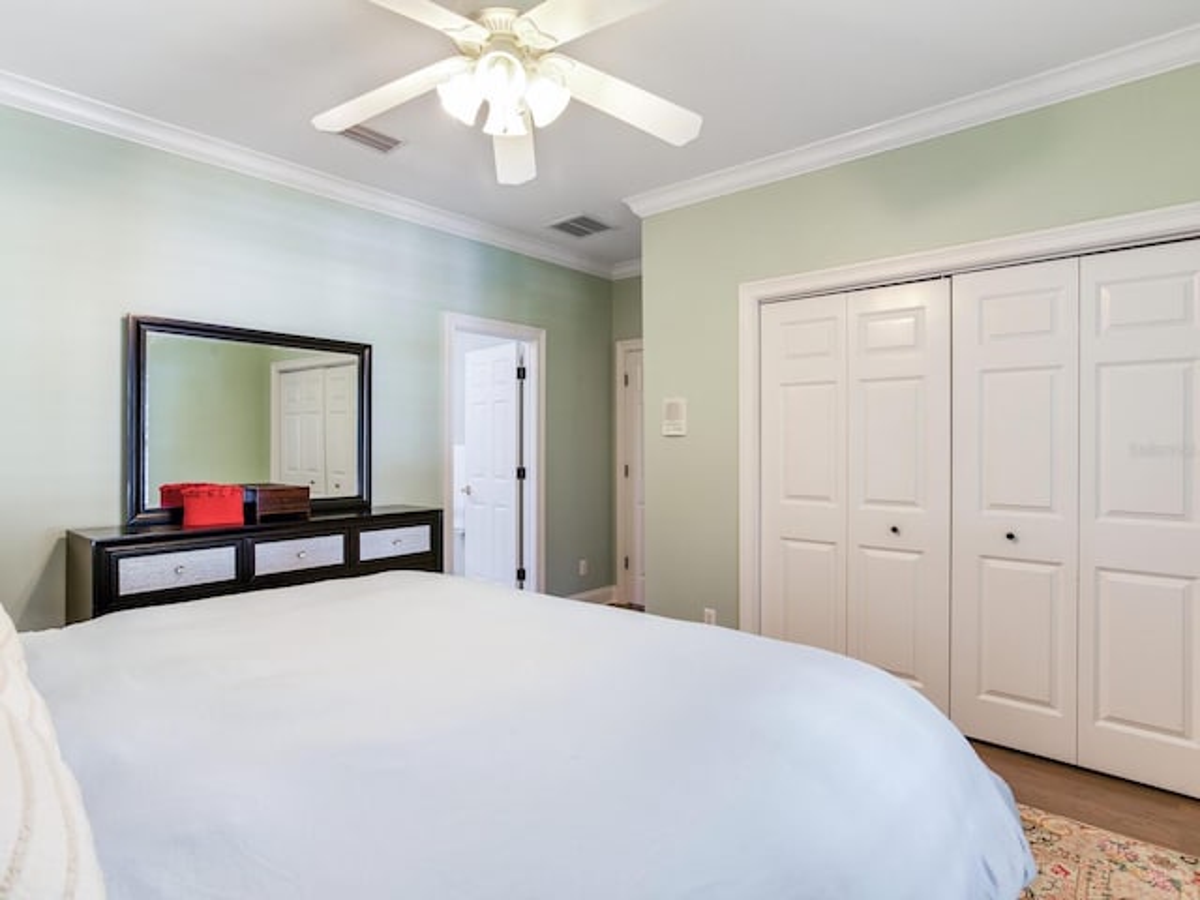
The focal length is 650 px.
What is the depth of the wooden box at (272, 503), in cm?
300.8
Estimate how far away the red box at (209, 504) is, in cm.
285.0
